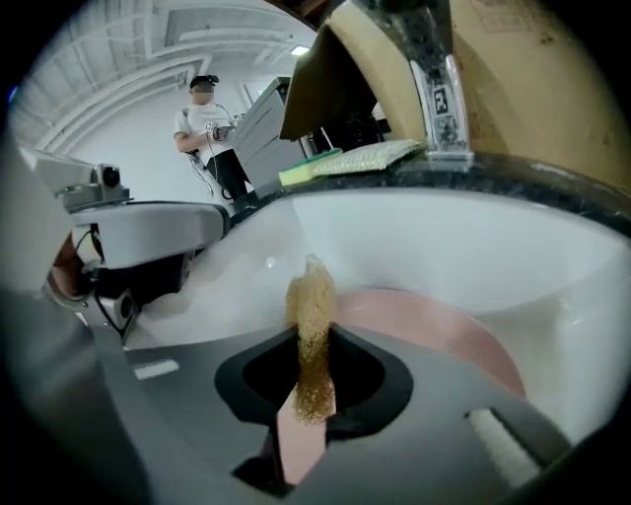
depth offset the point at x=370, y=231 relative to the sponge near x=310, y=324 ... 7.3 cm
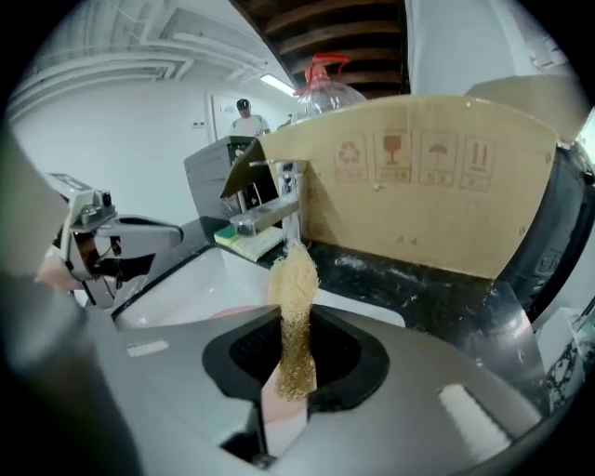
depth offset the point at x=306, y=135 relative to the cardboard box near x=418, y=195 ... 3.6 cm
